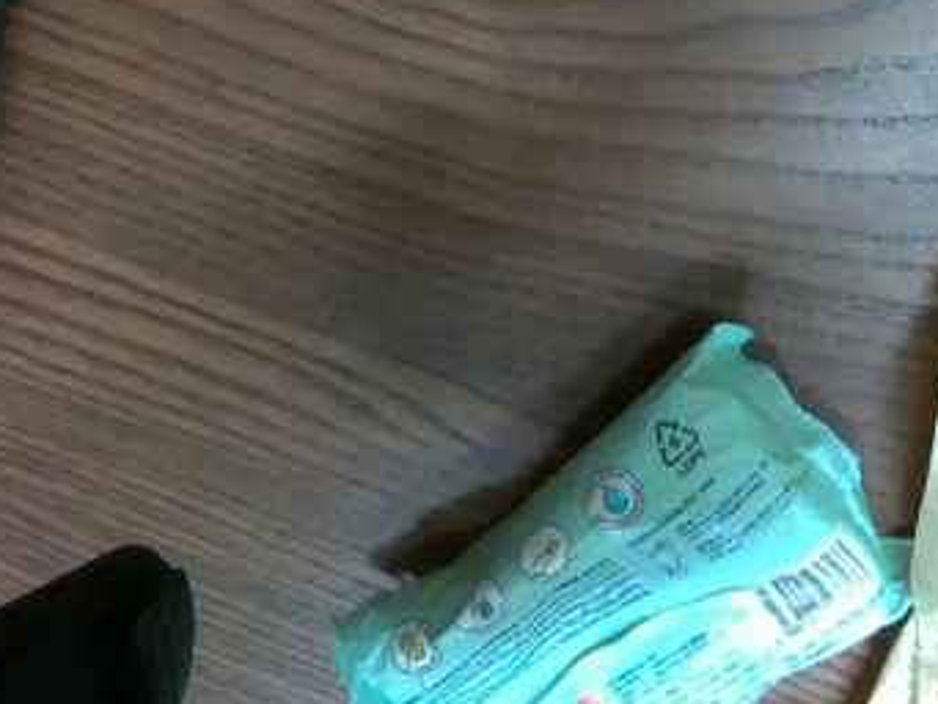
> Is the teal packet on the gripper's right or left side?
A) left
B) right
B) right
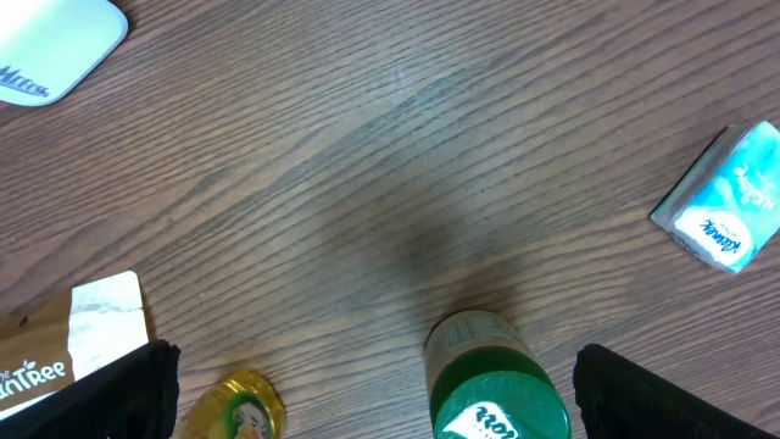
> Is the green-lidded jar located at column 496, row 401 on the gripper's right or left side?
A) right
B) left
A) right
